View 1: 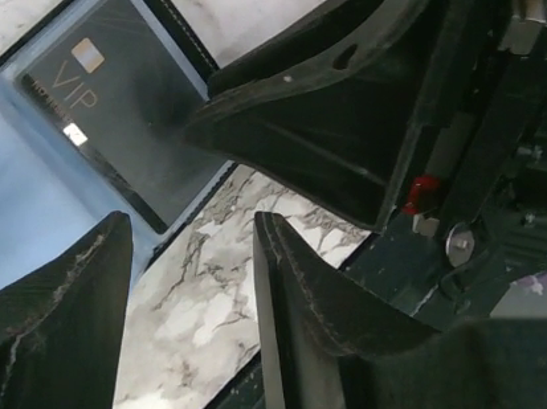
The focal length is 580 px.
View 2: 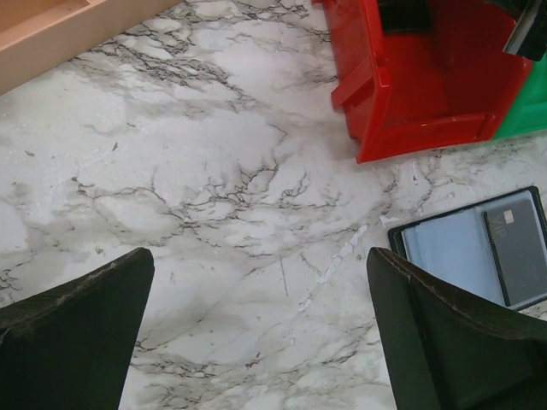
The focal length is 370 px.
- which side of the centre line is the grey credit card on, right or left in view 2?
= right
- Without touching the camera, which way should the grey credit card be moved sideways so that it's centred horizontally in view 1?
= right
